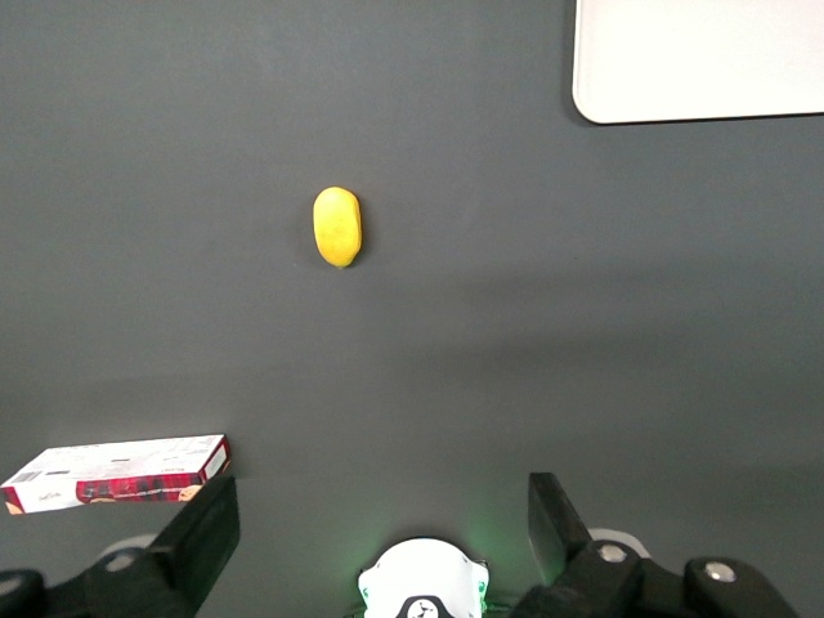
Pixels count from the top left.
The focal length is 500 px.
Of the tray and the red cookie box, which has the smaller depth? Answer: The tray.
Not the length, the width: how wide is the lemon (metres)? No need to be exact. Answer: 0.05 metres.
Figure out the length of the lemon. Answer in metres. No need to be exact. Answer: 0.09 metres.
